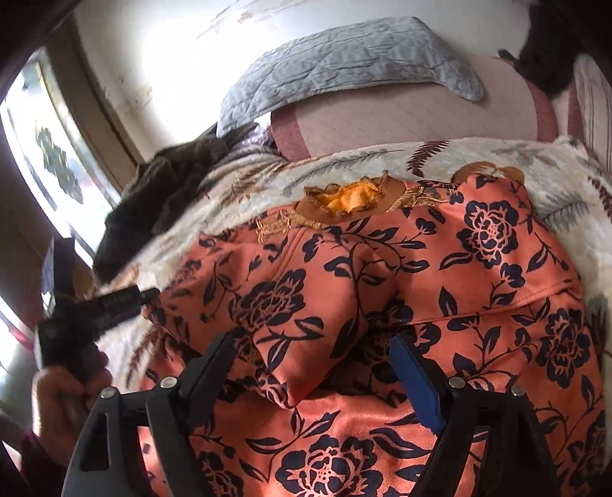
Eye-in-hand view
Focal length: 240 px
Tell me the distance between the camera and the surface at x=209, y=404.
2.9 in
Need depth of the surface at x=321, y=84 from the camera.
14.9 in
How far back from the lens is the surface at x=179, y=392?
2.6 in
From where the camera stands, is the surface at x=162, y=107 or the surface at x=310, y=321 closer?
the surface at x=310, y=321
is the surface at x=424, y=108 nearer to camera compared to the surface at x=349, y=276
(yes/no)
no
